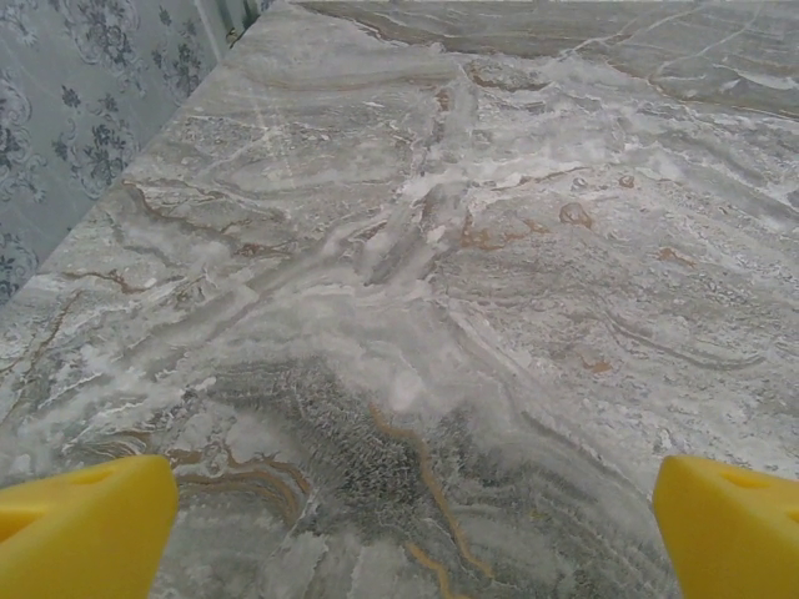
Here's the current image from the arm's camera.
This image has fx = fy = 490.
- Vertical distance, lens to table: 151 mm
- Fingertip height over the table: 57 mm
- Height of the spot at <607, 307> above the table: 0 mm
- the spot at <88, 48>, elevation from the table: 25 mm
